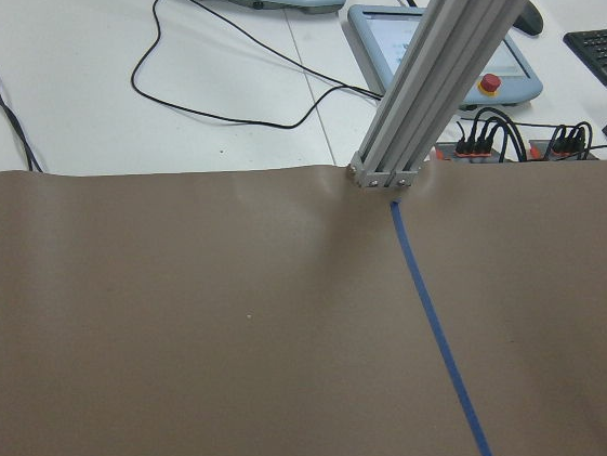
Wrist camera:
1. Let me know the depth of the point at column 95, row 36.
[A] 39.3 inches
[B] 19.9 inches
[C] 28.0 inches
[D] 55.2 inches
C
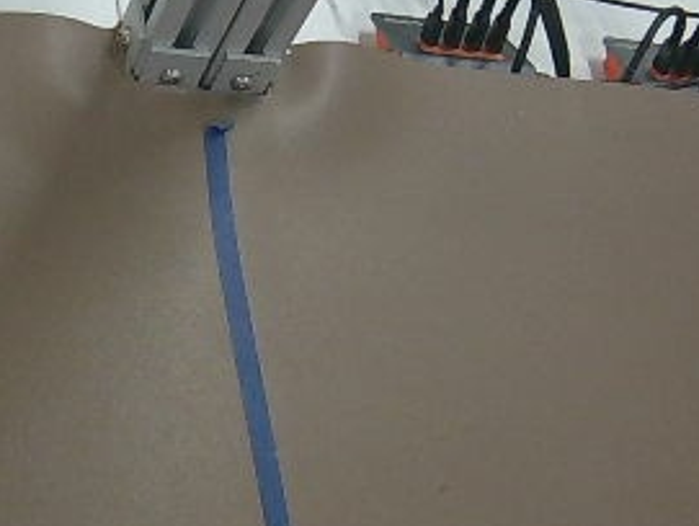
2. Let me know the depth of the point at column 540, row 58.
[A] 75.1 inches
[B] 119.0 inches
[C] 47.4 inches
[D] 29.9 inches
D
